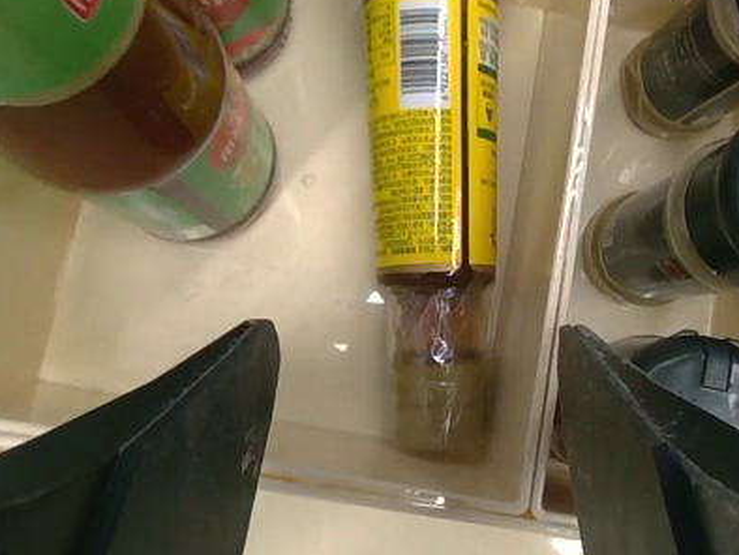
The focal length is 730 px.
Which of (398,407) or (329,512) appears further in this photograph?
(329,512)

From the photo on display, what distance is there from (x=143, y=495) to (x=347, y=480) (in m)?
0.095

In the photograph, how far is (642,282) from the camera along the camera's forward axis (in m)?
0.212

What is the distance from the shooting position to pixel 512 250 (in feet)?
0.789

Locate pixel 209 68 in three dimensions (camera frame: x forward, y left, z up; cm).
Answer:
(15.6, 3.4, 4.4)

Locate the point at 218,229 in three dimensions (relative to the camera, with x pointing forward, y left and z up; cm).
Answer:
(22.8, 4.5, 1.5)

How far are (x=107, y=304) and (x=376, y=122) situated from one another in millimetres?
106

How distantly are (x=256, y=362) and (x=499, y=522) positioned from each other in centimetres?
7.7

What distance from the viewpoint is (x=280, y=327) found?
24.7 cm

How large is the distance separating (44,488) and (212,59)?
10.8 cm

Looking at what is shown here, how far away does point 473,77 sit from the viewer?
213 mm

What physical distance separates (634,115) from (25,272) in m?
0.203

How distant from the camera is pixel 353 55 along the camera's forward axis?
255mm

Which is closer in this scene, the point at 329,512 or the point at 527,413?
the point at 527,413

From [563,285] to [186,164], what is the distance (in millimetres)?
94

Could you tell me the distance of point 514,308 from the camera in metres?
0.217

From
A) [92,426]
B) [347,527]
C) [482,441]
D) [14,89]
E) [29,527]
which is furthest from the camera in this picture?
[347,527]

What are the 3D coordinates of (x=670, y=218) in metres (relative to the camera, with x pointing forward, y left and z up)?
(0.177, -0.076, 0.015)

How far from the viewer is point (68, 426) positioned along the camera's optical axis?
0.317ft

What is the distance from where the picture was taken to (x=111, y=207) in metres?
0.182

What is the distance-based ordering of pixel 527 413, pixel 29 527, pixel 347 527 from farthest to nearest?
pixel 347 527
pixel 527 413
pixel 29 527

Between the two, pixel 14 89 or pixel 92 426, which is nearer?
pixel 92 426

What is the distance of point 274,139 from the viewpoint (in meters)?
0.252
